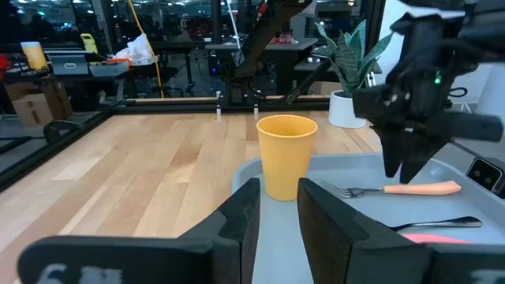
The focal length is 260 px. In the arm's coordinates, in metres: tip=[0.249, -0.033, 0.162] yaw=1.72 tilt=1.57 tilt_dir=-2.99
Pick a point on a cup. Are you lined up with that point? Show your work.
Cup: pixel (286, 156)
Spot straight below the gripper: below the picture
Gap right in the picture ≈ 0.033 m
Gap up in the picture ≈ 0.221 m
Picture right, in the arm's axes = (cos(yaw), sin(yaw)) = (cos(1.72), sin(1.72)) = (-0.149, 0.989)
Picture up, in the arm's axes = (-sin(yaw), cos(yaw)) = (-0.989, -0.149)
Move = gap right × picture right + gap up × picture up = 0.033 × (-0.149, 0.989) + 0.221 × (-0.989, -0.149) = (-0.223, 0.000) m
New position = tip + move = (0.249, -0.033) + (-0.223, 0.000) = (0.026, -0.033) m
Distance to move = √((-0.223)² + 0.000²) = 0.223 m
Lined up (within 0.02 m)? 0.223 ≥ 0.02, so no
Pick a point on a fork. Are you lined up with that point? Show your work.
Fork: pixel (390, 189)
Spot straight below the gripper: below the picture
Gap right in the picture ≈ 0.205 m
Gap up in the picture ≈ 0.253 m
Picture right, in the arm's axes = (cos(yaw), sin(yaw)) = (cos(1.72), sin(1.72)) = (-0.149, 0.989)
Picture up, in the arm's axes = (-sin(yaw), cos(yaw)) = (-0.989, -0.149)
Move = gap right × picture right + gap up × picture up = 0.205 × (-0.149, 0.989) + 0.253 × (-0.989, -0.149) = (-0.281, 0.165) m
New position = tip + move = (0.249, -0.033) + (-0.281, 0.165) = (-0.032, 0.132) m
Distance to move = √((-0.281)² + 0.165²) = 0.326 m
Lined up (within 0.02 m)? 0.326 ≥ 0.02, so no
